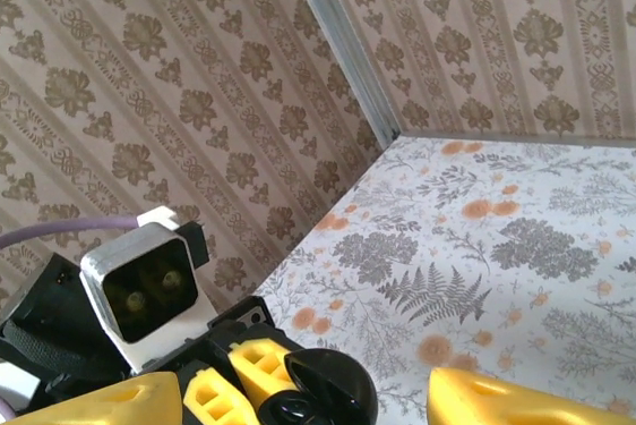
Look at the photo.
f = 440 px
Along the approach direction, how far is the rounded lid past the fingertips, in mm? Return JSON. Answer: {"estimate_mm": 50}
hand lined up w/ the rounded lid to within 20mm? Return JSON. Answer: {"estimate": false}
